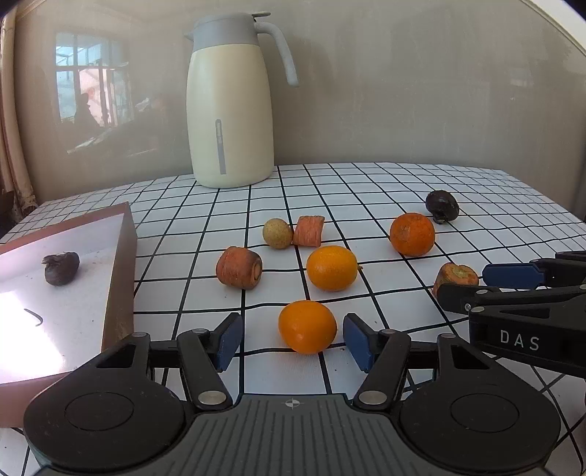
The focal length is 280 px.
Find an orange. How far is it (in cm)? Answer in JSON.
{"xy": [308, 328], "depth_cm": 14.2}
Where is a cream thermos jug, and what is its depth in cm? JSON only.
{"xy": [229, 93], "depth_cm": 31.8}
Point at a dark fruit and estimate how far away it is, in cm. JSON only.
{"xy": [442, 205], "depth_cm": 27.1}
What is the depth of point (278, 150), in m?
0.496
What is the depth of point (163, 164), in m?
0.482
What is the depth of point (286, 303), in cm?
19.1
